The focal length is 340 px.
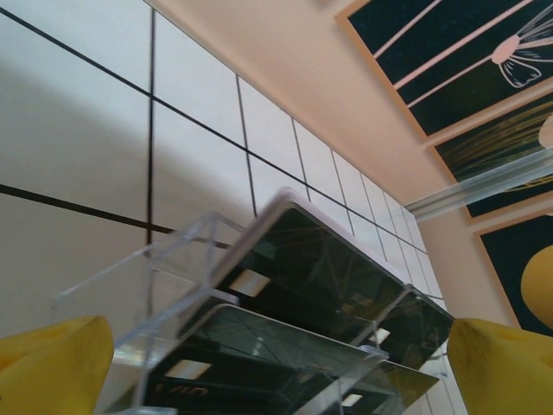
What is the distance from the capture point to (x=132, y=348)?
162 millimetres

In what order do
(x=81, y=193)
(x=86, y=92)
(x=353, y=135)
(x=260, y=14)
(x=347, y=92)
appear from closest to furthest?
1. (x=81, y=193)
2. (x=86, y=92)
3. (x=260, y=14)
4. (x=347, y=92)
5. (x=353, y=135)

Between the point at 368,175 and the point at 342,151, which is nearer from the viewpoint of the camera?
the point at 342,151

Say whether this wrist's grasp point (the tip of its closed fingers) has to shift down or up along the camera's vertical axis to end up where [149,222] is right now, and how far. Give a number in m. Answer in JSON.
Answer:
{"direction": "up", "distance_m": 0.027}

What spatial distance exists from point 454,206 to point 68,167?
2.701ft

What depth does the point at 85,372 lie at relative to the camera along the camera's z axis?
8.3cm

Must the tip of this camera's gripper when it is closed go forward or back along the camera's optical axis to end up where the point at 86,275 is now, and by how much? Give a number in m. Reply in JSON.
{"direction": "forward", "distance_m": 0.064}

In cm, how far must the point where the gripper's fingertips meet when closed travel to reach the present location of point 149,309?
10.8

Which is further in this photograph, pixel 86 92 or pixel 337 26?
pixel 337 26

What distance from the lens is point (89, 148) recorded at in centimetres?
18.5

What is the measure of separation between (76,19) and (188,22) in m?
0.133

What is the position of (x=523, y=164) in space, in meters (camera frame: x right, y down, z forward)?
(0.536, -0.097, 0.730)

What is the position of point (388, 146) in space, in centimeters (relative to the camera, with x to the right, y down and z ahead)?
(20.0, -11.1, 60.2)

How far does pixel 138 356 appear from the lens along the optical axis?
163 mm

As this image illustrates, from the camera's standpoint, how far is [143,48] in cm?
25.4

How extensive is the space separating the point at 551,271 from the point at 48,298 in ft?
2.764

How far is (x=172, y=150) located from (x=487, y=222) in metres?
0.769

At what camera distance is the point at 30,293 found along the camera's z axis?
0.138m

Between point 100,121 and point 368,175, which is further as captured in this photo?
point 368,175

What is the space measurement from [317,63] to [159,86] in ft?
0.745

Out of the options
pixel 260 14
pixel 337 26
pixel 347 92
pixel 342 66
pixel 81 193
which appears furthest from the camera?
pixel 347 92

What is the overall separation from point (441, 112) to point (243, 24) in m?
0.358

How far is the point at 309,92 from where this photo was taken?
452 mm

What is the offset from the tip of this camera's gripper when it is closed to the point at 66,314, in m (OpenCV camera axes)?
(-0.091, 0.011, 0.052)

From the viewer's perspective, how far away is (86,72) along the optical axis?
20.3 centimetres

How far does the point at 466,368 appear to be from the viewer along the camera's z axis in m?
0.085

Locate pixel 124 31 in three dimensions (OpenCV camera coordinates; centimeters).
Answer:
(-10.8, -12.8, 24.4)
